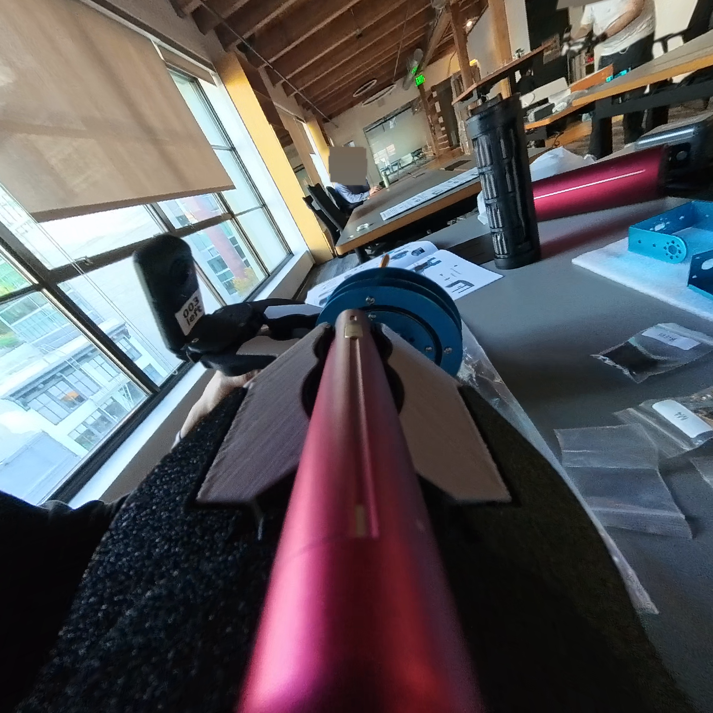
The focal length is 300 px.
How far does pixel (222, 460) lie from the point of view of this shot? Roughly 0.2 feet.
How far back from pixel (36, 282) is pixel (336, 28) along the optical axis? Roughly 10.8 feet.
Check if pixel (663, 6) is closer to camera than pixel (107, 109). No.
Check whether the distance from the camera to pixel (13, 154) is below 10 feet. Yes.
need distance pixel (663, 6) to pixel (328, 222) Roughly 17.2 feet.
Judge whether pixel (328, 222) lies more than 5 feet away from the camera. Yes.
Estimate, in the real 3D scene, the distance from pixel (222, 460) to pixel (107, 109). Roughly 10.3 feet.
